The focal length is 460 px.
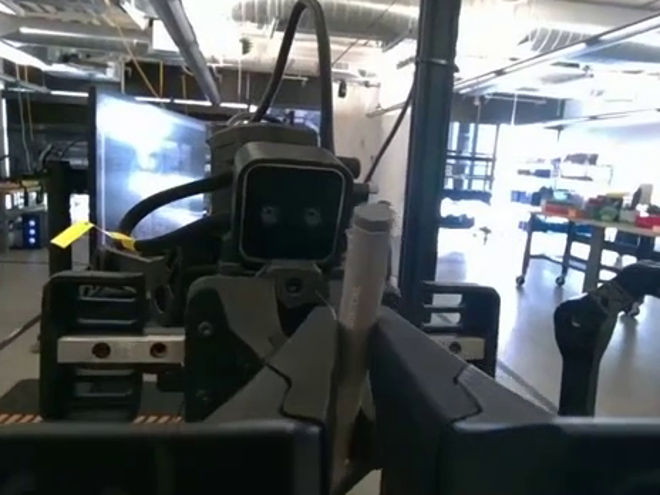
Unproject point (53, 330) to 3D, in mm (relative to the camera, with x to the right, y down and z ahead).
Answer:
(-98, 29, 157)

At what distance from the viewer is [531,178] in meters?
5.17

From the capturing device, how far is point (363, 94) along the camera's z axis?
5124 millimetres

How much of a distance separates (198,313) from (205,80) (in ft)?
16.44

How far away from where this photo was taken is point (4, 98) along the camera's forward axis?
16.357 feet

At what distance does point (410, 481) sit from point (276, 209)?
0.14m

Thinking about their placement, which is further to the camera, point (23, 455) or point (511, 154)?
point (511, 154)

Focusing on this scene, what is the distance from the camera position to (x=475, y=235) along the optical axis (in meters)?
5.32

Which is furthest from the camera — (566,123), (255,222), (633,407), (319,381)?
(566,123)

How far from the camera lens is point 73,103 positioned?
5.16 m

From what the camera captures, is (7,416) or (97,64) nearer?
(7,416)

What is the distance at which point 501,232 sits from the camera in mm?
5277

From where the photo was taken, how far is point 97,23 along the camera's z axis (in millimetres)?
4244

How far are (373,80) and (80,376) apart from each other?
5.17m

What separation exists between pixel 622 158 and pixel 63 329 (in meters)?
5.55

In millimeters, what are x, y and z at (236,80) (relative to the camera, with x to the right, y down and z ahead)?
(-1077, -1924, 5261)

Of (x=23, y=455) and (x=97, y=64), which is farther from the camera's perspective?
(x=97, y=64)

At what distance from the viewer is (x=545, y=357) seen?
3.70 m

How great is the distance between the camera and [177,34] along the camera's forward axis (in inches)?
136.58

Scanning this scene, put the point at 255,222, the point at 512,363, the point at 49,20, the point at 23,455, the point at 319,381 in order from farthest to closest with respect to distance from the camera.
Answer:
the point at 49,20, the point at 512,363, the point at 255,222, the point at 319,381, the point at 23,455

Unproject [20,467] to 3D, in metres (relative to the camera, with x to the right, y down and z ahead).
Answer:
(-0.024, 0.017, 0.035)

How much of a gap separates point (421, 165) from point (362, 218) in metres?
0.44

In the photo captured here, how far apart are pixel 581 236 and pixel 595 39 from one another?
201.1 cm
